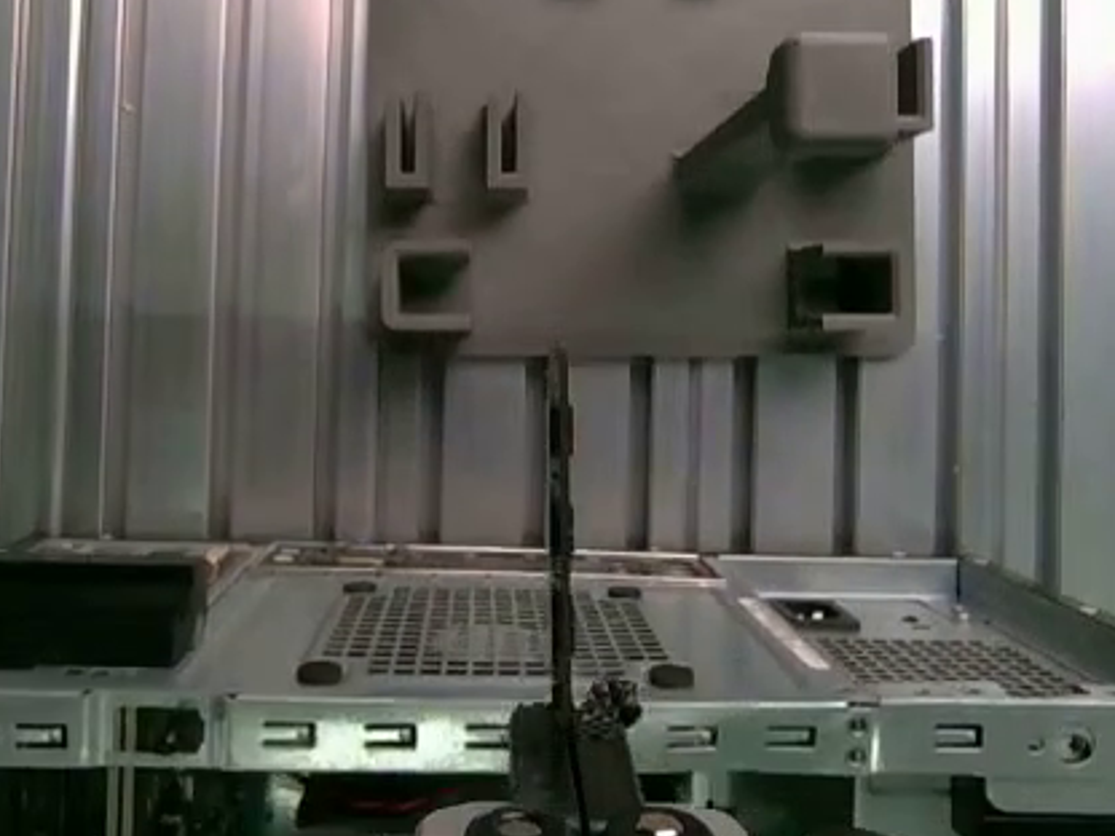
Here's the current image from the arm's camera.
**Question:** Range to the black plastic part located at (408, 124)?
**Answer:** 39.1 cm

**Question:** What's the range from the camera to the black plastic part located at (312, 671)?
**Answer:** 24.6 cm

